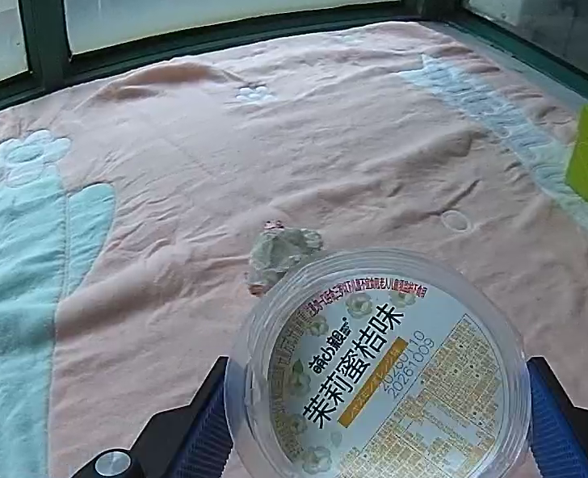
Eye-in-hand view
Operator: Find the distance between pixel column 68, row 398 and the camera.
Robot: About 26.4cm
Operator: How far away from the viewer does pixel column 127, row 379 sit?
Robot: About 27.7cm
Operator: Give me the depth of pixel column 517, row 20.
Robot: About 90.7cm
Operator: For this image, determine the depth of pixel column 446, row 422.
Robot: About 10.2cm
